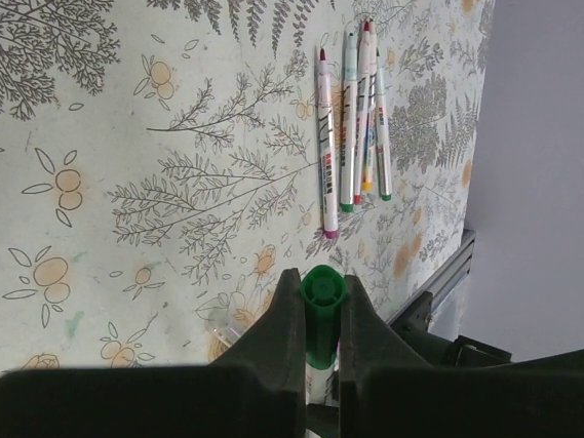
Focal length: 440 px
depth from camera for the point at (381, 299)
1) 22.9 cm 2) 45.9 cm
2

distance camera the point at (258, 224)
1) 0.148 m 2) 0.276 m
2

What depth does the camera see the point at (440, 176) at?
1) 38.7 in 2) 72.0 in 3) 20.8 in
3

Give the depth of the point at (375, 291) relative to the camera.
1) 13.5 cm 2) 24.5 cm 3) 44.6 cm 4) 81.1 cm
3

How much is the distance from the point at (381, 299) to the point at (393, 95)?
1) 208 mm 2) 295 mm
1

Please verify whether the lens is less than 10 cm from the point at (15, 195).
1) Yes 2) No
2

